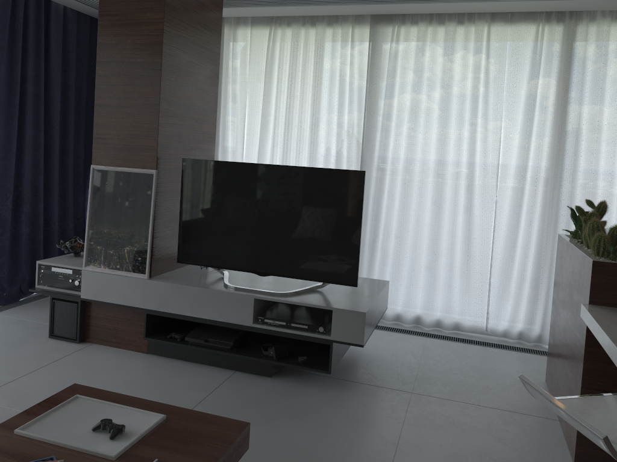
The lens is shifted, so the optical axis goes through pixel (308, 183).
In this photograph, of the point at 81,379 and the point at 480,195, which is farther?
the point at 480,195

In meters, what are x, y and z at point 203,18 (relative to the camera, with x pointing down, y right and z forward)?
(-1.19, -0.76, 3.83)

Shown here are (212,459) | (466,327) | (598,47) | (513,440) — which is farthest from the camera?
(466,327)

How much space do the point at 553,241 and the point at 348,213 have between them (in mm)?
1898

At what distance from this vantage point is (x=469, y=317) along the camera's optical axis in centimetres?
428

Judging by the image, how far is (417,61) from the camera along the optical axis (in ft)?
14.2

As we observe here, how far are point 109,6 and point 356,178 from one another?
197cm

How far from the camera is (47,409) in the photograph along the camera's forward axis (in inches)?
78.8

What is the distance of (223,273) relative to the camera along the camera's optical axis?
3608 mm

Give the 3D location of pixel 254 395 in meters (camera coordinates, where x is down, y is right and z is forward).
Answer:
(1.19, -0.30, 2.98)

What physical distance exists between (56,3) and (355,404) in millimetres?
4115

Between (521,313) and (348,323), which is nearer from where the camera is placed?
(348,323)

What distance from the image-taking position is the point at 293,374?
3297 millimetres

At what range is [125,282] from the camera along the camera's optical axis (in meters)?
3.44

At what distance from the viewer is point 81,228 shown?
5.19 meters

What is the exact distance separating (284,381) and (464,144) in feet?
7.65

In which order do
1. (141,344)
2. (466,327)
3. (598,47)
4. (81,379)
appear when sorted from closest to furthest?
(81,379)
(141,344)
(598,47)
(466,327)

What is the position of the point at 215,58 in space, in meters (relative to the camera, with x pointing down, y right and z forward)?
(-0.95, -0.71, 4.05)

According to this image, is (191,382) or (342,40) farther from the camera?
(342,40)

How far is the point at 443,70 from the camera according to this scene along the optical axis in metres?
4.27

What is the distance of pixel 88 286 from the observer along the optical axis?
3527 millimetres

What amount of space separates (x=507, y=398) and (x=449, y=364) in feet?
1.72

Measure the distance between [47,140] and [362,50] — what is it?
287 centimetres
